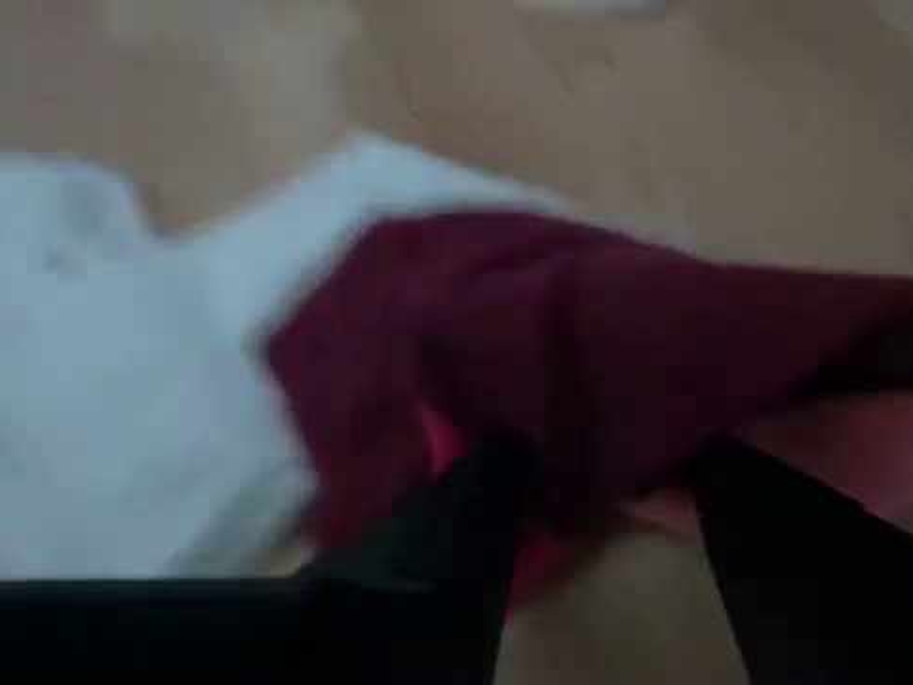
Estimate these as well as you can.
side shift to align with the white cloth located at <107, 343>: 5.0 inches left
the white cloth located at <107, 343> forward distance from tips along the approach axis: 2.1 inches
